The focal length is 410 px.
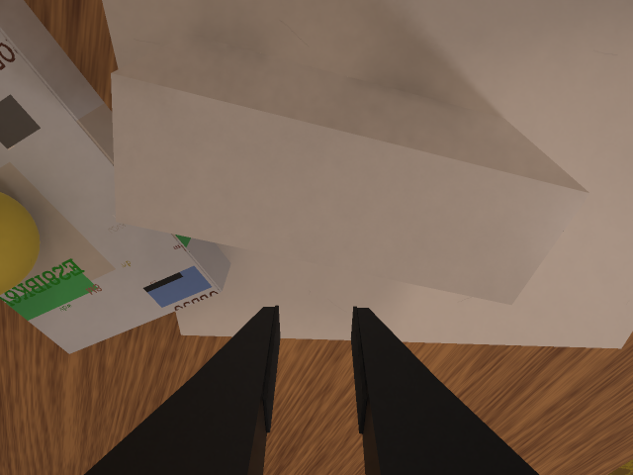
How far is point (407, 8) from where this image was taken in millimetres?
189

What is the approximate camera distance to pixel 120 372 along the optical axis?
0.34 m

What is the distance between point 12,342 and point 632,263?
45.7cm

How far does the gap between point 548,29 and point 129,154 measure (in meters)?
0.20

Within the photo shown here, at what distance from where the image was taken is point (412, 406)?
75mm

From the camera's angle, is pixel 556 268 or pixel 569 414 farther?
pixel 569 414

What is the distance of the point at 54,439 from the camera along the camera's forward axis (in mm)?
402

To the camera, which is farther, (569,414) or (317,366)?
(569,414)

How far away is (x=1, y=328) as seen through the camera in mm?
315

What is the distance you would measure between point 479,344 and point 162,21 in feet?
0.97

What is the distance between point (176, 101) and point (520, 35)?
16.4 cm

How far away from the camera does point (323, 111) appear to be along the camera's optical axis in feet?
0.49

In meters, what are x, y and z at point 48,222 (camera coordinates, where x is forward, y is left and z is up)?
(0.225, 0.147, 0.008)

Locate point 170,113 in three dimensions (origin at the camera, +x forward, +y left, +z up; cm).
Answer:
(13.3, 4.8, 4.0)

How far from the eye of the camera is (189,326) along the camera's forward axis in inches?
12.17

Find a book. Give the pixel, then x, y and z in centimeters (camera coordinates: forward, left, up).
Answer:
(75,203), at (21.8, 12.8, 1.8)

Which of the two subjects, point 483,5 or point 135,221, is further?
point 483,5

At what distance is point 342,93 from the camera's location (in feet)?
0.58
